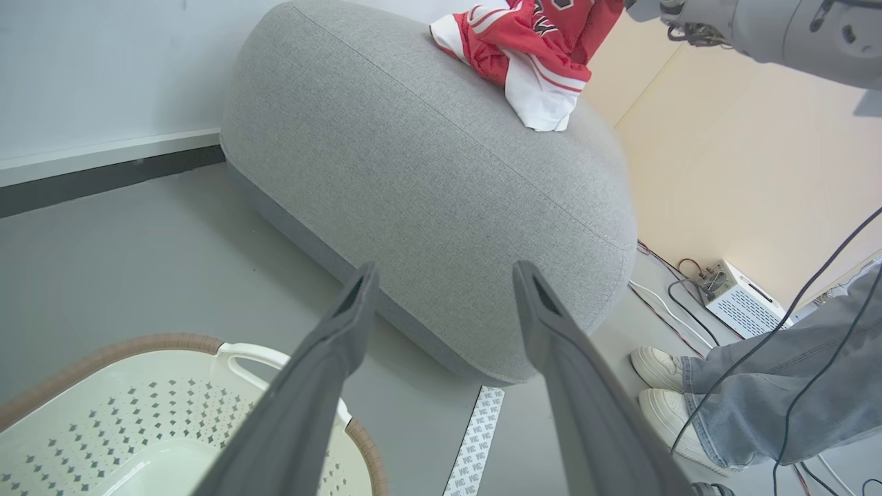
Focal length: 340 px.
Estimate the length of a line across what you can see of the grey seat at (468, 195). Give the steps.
Real size: about 51.7 cm
Edges: (258, 23), (607, 310)
Size in pixels = sqrt((607 - 258)^2 + (310 - 23)^2) = 452 px
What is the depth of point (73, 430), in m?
0.203
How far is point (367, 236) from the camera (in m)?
0.401
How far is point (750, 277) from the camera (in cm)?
131.7
